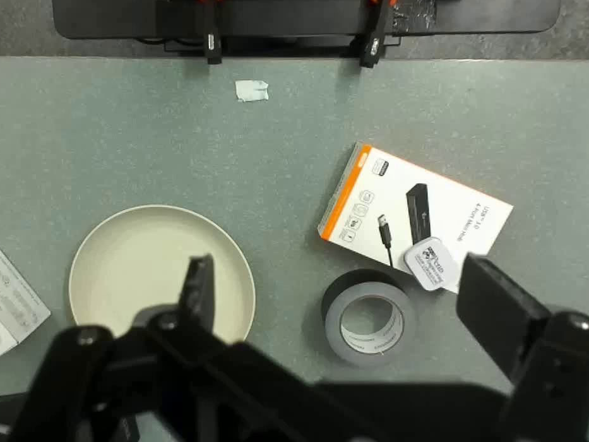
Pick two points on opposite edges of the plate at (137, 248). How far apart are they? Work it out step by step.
Real span ~ 24.5 cm
Edges: (71, 267), (252, 277)
Span in the image = sqrt((252 - 71)**2 + (277 - 267)**2) = 181 px
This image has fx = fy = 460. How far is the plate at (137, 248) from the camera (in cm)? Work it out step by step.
Distance = focal length * real span / span in the image = 460 * 24.5 / 181 = 62.3 cm
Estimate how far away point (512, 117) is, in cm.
57.0
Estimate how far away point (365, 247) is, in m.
0.57
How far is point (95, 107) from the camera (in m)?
0.60
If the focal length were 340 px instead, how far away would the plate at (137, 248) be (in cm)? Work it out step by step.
Distance = focal length * real span / span in the image = 340 * 24.5 / 181 = 46.0 cm
